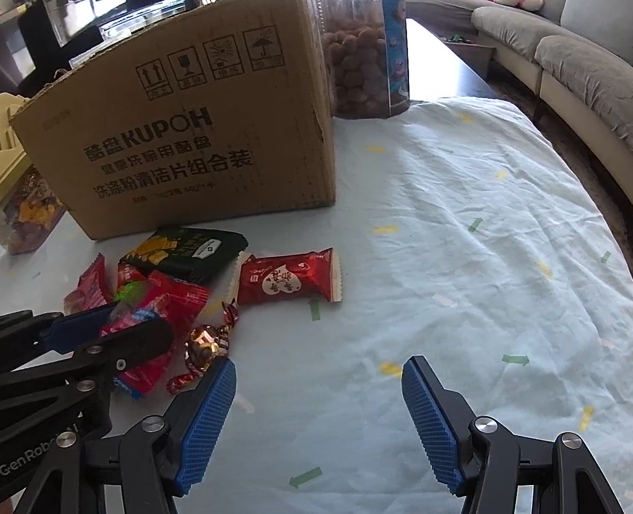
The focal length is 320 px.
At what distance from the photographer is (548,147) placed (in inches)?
9.30

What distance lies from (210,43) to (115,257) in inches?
7.42

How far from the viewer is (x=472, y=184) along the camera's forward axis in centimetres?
21.9

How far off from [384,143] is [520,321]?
188 mm

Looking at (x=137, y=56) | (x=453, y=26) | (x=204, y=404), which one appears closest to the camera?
(x=204, y=404)

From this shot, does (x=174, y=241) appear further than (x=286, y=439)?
Yes

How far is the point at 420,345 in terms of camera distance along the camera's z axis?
0.149 m

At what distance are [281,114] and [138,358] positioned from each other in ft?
0.466

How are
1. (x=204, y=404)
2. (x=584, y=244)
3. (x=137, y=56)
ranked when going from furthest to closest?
(x=584, y=244) > (x=137, y=56) > (x=204, y=404)

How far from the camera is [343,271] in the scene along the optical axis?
185mm

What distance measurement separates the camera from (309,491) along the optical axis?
111mm

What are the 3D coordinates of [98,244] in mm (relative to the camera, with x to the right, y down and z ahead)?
(-203, -14, 248)

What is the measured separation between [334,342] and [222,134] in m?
0.133

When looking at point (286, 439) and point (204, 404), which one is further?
point (286, 439)

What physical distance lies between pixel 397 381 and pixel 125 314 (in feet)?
0.459

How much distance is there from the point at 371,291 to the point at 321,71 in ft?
0.429

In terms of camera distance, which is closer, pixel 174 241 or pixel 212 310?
pixel 212 310

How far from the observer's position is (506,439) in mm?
63

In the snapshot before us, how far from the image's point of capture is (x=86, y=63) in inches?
4.81

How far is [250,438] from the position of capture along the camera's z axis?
0.430 ft

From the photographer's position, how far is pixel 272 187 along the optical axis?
207 millimetres

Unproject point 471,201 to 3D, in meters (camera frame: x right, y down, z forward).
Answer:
(0.110, -0.041, 0.207)

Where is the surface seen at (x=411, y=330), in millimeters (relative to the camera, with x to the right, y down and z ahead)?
(48, 37, 155)
